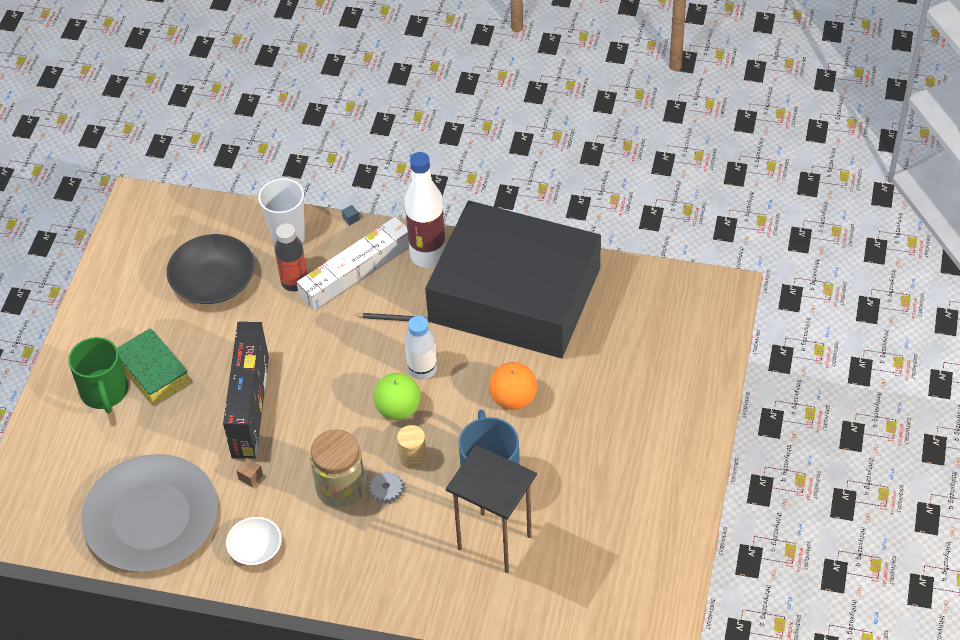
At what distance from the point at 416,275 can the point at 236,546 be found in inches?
22.27

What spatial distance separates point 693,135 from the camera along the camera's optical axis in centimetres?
417.3

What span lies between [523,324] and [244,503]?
50.8 cm

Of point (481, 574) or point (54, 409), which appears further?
point (54, 409)

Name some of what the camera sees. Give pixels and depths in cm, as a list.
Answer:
- cup (283, 205): 313.6 cm
- bowl (253, 540): 281.0 cm

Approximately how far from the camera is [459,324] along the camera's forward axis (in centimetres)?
302.1

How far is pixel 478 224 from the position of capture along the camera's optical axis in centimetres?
305.1

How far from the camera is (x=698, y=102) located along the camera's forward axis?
423.2cm

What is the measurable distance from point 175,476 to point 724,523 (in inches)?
45.84

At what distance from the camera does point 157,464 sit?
9.468 ft

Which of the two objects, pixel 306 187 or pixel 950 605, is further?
pixel 306 187

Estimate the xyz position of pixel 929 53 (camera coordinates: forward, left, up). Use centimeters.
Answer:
(429.9, -101.2, 60.0)

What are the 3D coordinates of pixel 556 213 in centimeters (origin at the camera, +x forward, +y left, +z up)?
(405.2, -16.2, 22.6)

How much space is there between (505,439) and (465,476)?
18.7cm

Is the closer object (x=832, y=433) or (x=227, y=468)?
(x=227, y=468)

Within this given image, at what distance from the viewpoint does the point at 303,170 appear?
4151 millimetres

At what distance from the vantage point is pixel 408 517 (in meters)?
2.83

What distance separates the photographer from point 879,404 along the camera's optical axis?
3.73 m
